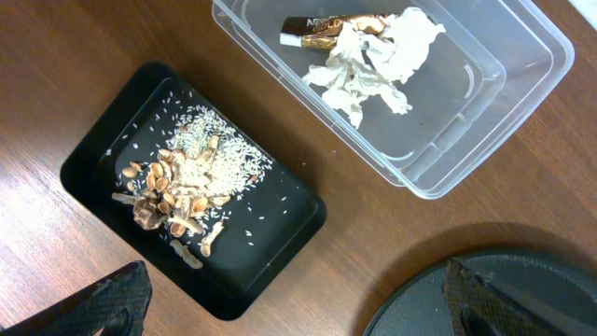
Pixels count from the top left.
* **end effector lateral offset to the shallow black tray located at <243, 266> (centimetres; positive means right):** -7.1
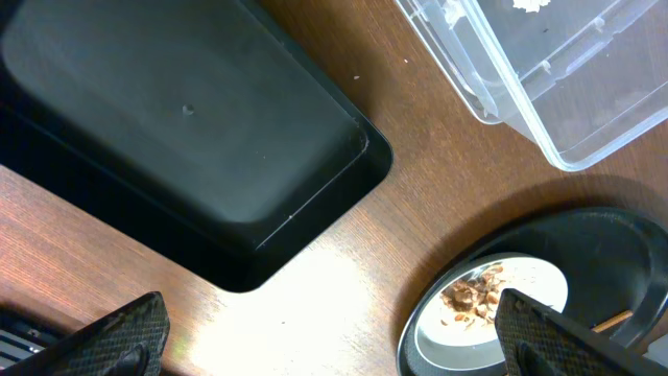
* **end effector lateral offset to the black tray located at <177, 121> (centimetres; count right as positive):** -11.8
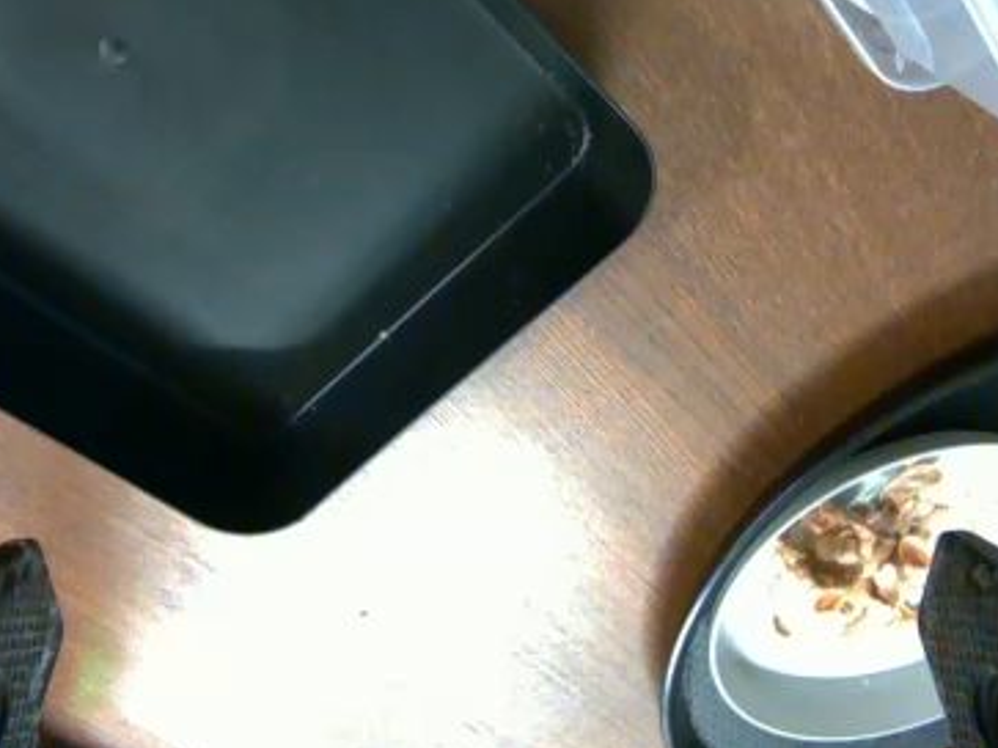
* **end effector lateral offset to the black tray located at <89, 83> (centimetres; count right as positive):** -12.0
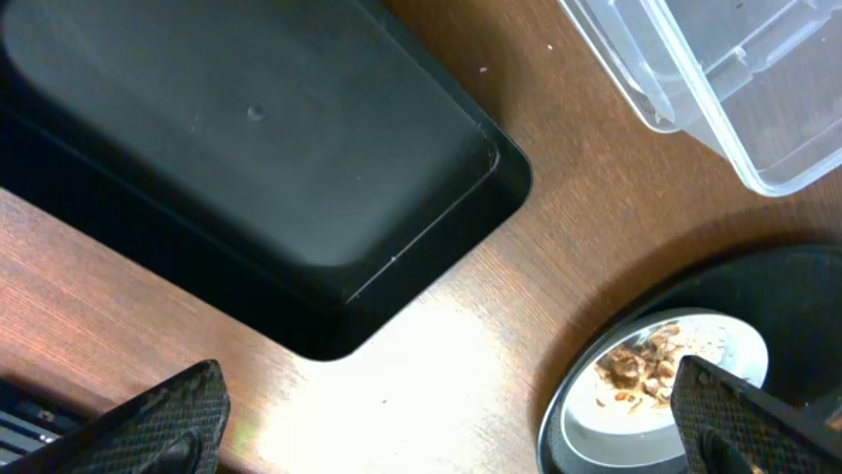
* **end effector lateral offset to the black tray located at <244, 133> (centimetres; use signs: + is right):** -11.7
